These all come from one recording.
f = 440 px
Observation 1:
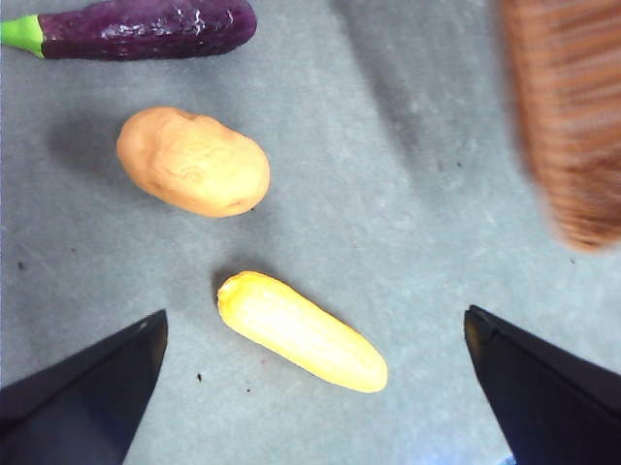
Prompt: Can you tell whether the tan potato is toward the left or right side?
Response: left

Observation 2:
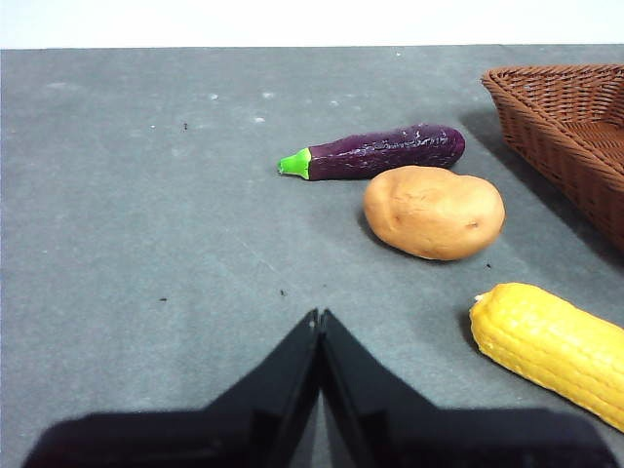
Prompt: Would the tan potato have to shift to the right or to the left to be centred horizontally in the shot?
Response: left

